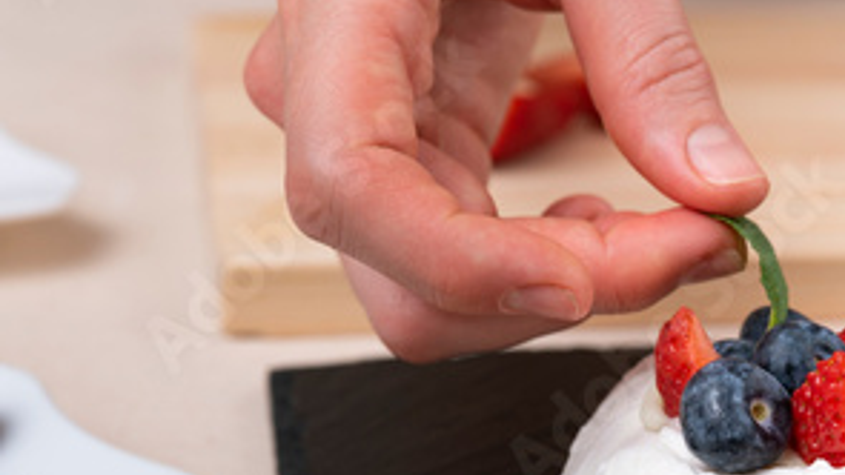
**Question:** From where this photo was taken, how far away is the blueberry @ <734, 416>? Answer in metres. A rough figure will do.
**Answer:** Around 0.46 m

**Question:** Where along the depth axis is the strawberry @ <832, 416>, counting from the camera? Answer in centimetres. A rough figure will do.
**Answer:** Around 46 cm

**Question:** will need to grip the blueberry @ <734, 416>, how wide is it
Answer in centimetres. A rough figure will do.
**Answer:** Around 2 cm

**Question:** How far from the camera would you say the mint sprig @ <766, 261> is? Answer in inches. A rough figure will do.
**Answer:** Around 19 in

